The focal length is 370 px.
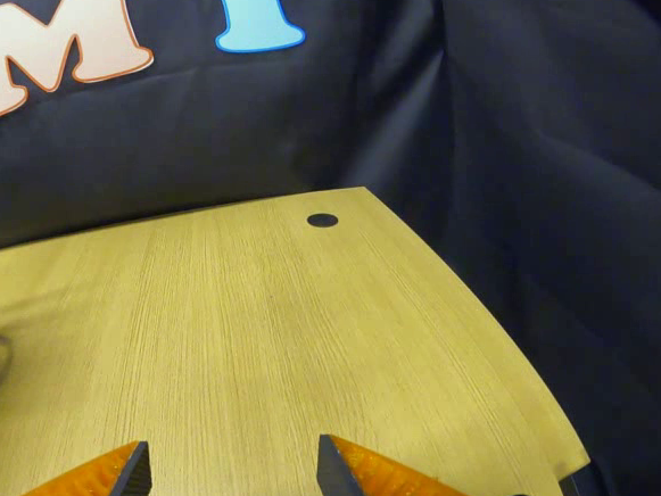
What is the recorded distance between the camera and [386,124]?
0.77 m

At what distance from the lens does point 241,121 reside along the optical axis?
65.5 cm

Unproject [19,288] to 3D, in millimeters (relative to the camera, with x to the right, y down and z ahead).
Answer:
(-545, 65, 476)

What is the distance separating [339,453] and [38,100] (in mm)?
768

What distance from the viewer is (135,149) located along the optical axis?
61.1 cm

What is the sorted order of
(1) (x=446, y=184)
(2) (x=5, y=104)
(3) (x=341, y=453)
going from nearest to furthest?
(3) (x=341, y=453) → (2) (x=5, y=104) → (1) (x=446, y=184)

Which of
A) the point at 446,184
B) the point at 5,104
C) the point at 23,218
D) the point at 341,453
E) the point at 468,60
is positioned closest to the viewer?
the point at 341,453

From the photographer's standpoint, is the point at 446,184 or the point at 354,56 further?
the point at 446,184

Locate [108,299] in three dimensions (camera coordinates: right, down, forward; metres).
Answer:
(-0.325, 0.082, 0.463)

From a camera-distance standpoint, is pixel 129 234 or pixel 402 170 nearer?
pixel 129 234

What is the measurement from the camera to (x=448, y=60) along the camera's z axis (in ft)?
2.41

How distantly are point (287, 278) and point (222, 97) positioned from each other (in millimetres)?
408

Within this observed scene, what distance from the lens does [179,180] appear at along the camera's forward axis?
0.68 m

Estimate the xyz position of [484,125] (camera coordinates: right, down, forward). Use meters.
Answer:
(0.370, -0.320, 0.749)

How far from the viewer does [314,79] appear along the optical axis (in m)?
0.66

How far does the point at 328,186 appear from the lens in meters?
0.80

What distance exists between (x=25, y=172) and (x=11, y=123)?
12.7cm

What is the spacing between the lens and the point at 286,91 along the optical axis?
65.4 centimetres

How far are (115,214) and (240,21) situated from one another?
0.52 m

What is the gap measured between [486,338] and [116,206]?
71.1 cm

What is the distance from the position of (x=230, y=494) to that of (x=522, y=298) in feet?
2.61

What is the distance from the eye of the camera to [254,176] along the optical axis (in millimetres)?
729

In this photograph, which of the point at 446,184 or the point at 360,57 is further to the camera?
the point at 446,184
